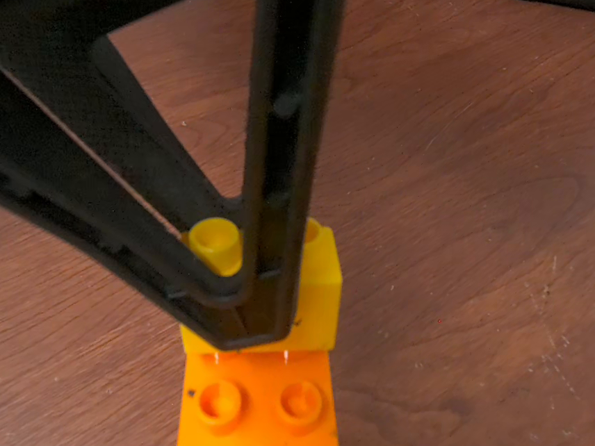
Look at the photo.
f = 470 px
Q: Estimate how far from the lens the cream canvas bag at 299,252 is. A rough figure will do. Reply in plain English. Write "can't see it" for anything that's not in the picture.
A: can't see it
Q: Could you estimate how far the spot at pixel 254,113 is from the camera? A rough figure will do. Reply in plain English.
A: Maybe 0.06m.
Q: Do you have the top orange brick in sight?
A: yes
Q: From the camera, how far is the spot at pixel 260,244? A rough figure will do. Reply in plain English.
A: About 0.07m.
